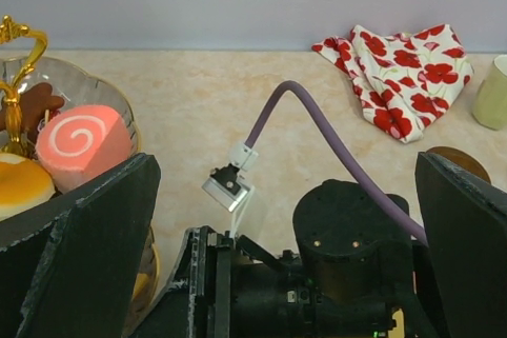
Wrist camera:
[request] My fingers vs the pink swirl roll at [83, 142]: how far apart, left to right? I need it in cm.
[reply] Approximately 13.0 centimetres left.
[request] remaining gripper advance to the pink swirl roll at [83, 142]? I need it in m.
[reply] 0.088 metres forward.
